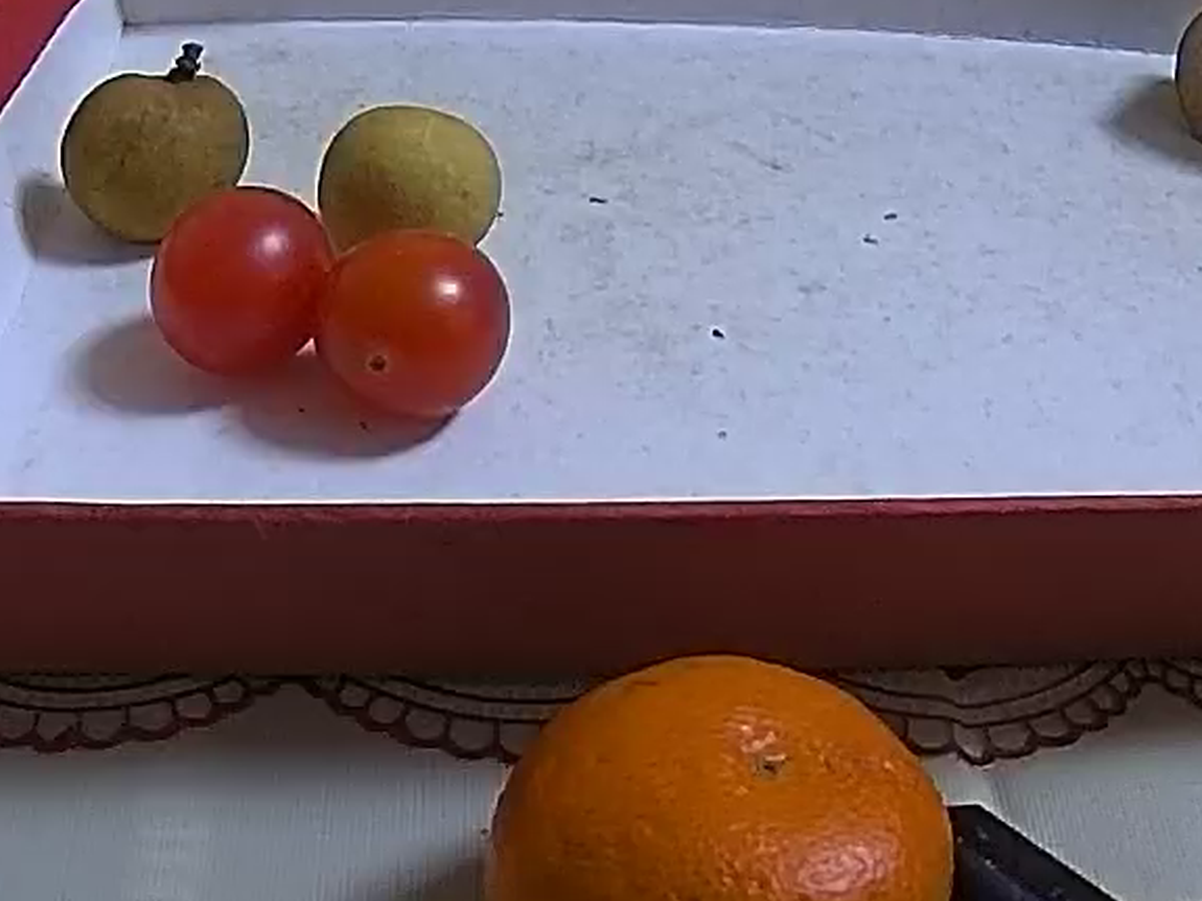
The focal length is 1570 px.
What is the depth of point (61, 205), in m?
0.257
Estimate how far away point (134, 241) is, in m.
0.249
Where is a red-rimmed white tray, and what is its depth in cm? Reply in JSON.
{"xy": [902, 345], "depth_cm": 23.1}
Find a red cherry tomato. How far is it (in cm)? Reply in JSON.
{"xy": [414, 318], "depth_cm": 20.3}
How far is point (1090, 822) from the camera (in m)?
0.163
